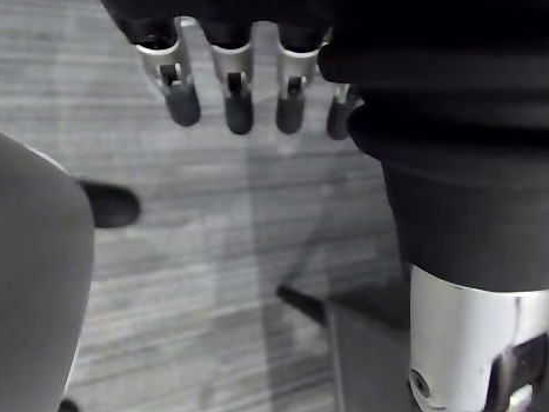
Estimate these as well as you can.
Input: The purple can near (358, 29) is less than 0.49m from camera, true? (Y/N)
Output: Purple can not found
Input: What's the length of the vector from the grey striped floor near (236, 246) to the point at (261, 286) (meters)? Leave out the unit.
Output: 0.088
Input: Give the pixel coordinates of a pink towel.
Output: Pink towel not visible
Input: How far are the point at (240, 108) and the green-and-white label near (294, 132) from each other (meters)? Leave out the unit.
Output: Not found
